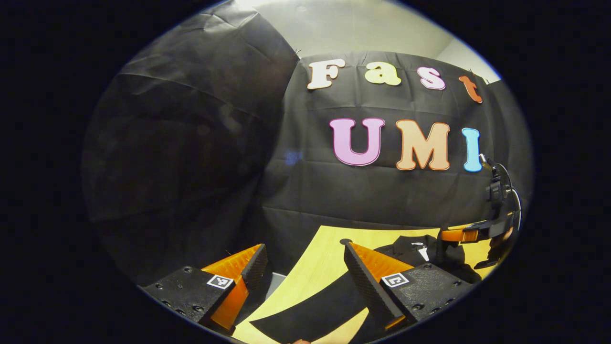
At what distance from the camera does point [312, 143] appear? Answer in centimeters. Leave out the unit.
87.3
What is the depth value of point [384, 222]? Answer in centimeters. Leave out the unit.
71.9
Distance, point [331, 80] to point [314, 117]? Answer in centimeters. Leave out the unit.
33.2
Need the camera-distance difference: point [273, 270] minus point [331, 80]. Answer in centimeters. Leave out the unit.
22.5
